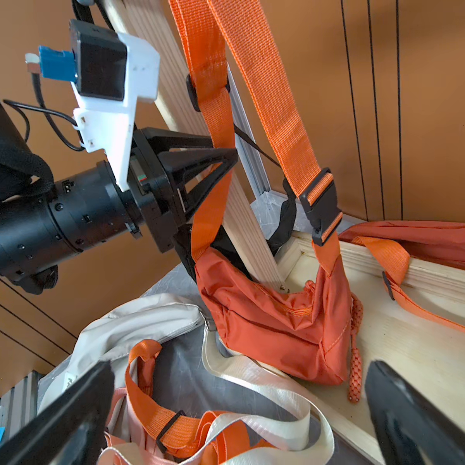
**Question:** In this wrist-cam shot, is the orange strap located at column 386, row 249 right of the fingers? Return a boolean.
**Answer:** true

**Question:** How far in the gripper's pointing direction does the orange strap located at column 386, row 249 lie beyond the fingertips? No need to be exact.
**Answer:** That'd be 27 centimeters.

